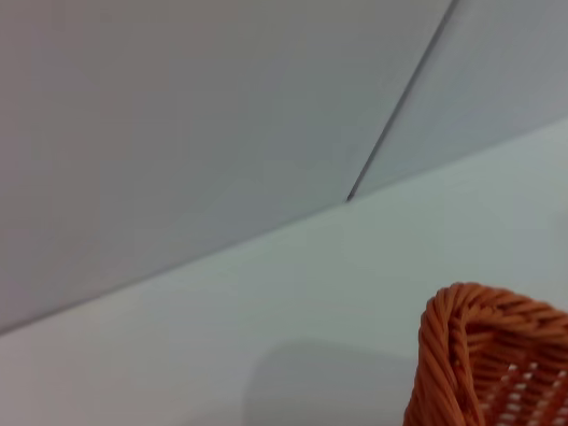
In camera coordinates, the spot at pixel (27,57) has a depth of 7 inches.
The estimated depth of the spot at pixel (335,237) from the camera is 15 inches.
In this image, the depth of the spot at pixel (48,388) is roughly 11 inches.
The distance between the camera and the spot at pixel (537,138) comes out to 20 inches.
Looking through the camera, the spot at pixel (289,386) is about 12 inches away.
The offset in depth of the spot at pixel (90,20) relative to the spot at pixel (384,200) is -9 inches.
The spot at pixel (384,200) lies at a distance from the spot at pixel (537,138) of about 7 inches.
